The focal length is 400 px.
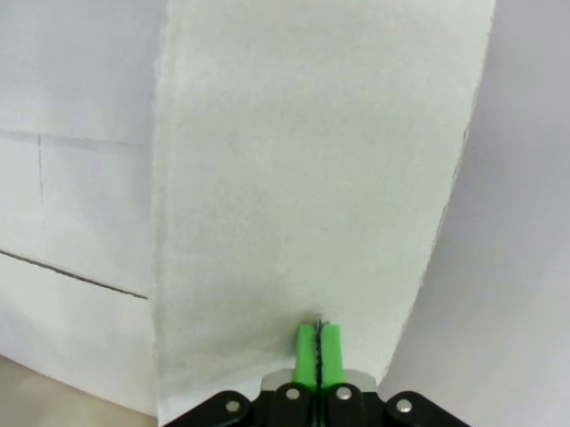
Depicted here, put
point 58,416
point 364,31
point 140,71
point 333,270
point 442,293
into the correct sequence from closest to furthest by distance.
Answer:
1. point 364,31
2. point 333,270
3. point 140,71
4. point 442,293
5. point 58,416

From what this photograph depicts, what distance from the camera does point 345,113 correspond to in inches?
4.59

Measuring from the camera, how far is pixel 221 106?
4.30 inches

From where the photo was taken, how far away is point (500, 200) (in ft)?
0.62

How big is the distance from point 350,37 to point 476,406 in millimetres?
264

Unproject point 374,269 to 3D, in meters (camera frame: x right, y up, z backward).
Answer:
(0.031, -0.019, -0.132)

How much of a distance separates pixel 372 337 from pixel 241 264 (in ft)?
0.20

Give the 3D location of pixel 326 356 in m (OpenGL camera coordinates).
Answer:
(0.013, -0.045, -0.117)

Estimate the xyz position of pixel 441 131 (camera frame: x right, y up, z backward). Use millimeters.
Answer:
(52, 28, -123)

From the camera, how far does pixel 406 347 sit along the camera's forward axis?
22.8 centimetres

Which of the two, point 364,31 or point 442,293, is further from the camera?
point 442,293

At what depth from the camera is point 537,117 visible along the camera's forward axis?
6.70 inches

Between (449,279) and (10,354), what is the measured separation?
0.37 m

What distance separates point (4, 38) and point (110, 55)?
3.45 inches

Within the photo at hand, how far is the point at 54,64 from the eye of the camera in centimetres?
18.8

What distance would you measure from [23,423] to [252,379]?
0.791ft

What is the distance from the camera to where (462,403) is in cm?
24.0

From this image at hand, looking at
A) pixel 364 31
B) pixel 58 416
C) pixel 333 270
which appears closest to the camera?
pixel 364 31

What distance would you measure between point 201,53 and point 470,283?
0.618 ft

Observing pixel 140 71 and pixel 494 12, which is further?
pixel 140 71

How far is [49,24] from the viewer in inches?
7.08

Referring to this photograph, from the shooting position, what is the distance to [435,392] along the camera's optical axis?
23.9 centimetres

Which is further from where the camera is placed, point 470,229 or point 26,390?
point 26,390
